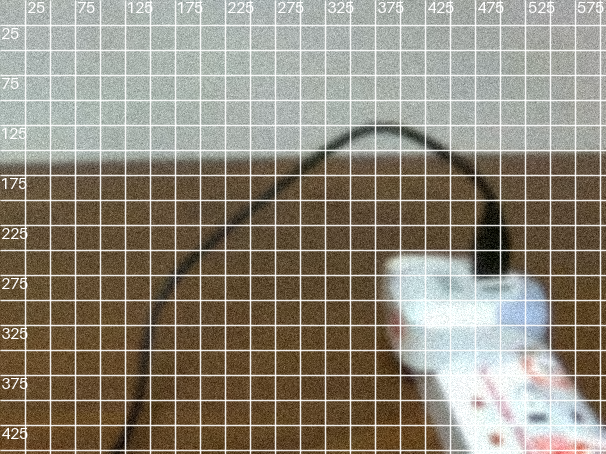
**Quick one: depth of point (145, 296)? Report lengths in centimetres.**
44.0 cm

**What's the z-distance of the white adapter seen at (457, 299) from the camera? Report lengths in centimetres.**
34.8 cm

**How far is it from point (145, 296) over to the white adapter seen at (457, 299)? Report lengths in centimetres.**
18.8 cm

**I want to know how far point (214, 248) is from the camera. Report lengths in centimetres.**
49.6 cm

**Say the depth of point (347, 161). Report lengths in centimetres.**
63.4 cm

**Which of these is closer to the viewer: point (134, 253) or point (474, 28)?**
point (134, 253)

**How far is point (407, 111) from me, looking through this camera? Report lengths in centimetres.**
62.8 cm

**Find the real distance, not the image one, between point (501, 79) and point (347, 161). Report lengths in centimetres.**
13.7 cm

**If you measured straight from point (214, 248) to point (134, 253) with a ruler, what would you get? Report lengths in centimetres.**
5.4 cm

